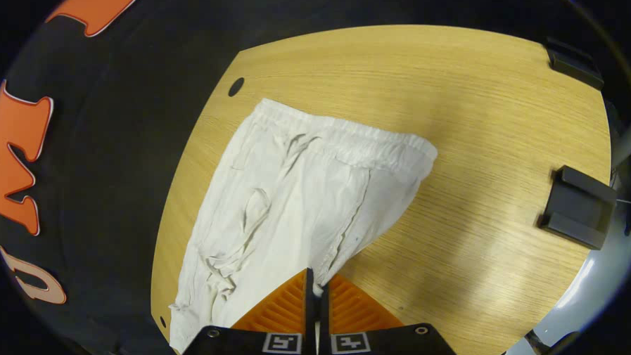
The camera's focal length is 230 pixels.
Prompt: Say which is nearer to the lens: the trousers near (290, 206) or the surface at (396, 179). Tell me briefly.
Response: The surface at (396, 179) is closer to the camera.

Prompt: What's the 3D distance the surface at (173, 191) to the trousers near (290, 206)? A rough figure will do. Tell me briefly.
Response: Around 483 millimeters, point to point.

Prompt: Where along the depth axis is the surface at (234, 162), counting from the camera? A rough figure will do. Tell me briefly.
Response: It's 338 millimeters away.

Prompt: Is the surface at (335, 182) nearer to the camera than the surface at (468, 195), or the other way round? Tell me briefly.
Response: The surface at (468, 195), I think.

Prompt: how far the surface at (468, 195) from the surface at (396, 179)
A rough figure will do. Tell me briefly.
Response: Looks like 64 millimeters.

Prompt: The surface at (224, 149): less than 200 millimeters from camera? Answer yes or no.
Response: No

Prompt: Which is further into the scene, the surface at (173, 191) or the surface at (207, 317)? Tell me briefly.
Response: Farther: the surface at (173, 191)

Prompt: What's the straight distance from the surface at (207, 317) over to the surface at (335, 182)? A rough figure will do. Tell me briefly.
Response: Around 339 millimeters.

